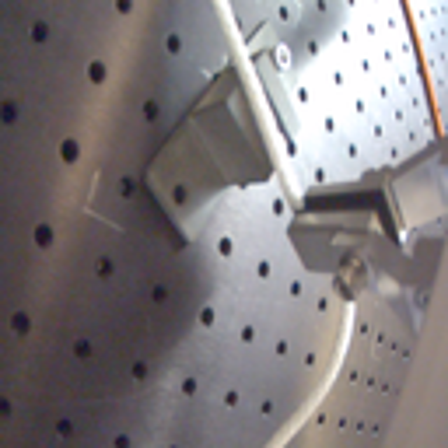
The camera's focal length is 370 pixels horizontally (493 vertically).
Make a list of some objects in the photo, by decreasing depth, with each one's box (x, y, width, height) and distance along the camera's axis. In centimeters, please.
metal bracket: [147, 24, 151, 218]; 14.9 cm
white cable: [210, 0, 94, 210]; 13.1 cm

